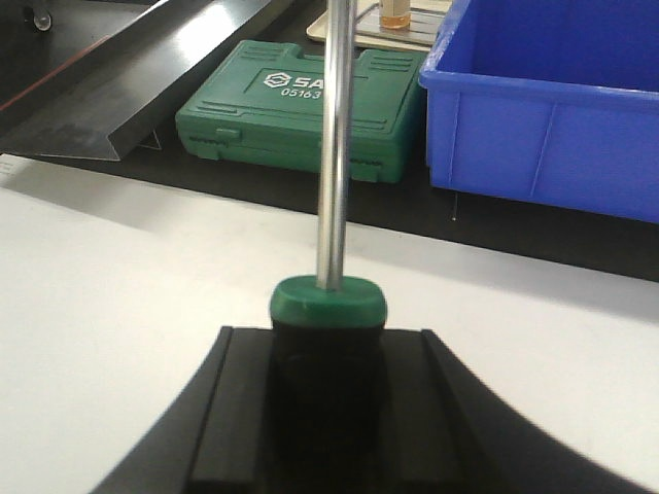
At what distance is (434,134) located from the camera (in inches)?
24.93

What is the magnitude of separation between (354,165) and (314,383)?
1.979 feet

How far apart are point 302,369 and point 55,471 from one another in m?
0.512

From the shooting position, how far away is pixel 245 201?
763 millimetres

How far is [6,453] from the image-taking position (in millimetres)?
511

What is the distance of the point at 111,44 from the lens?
40.67 inches

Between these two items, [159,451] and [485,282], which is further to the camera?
[485,282]

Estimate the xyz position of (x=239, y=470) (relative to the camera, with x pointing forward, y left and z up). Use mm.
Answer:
(70, 12, -33)

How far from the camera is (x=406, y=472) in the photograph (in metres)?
0.073

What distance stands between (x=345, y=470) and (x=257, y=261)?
58.1cm

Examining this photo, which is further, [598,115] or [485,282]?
[485,282]

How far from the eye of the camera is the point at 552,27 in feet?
2.623

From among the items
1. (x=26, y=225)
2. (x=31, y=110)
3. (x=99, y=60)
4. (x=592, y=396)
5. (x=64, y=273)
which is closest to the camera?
(x=592, y=396)

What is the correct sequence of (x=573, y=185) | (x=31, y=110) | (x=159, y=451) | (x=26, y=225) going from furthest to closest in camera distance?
1. (x=31, y=110)
2. (x=26, y=225)
3. (x=573, y=185)
4. (x=159, y=451)

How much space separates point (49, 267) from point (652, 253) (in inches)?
30.15

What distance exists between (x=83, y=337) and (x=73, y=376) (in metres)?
0.052

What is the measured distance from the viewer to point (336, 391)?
0.102 m

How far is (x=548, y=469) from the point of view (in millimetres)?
67

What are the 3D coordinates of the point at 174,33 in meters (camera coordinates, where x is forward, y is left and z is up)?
(1.090, 0.327, 0.419)

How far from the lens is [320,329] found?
10.1cm

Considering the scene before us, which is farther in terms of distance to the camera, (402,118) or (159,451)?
(402,118)

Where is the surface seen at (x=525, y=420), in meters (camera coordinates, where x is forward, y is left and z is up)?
(0.083, -0.032, -0.031)

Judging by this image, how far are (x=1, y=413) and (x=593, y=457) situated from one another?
0.596m
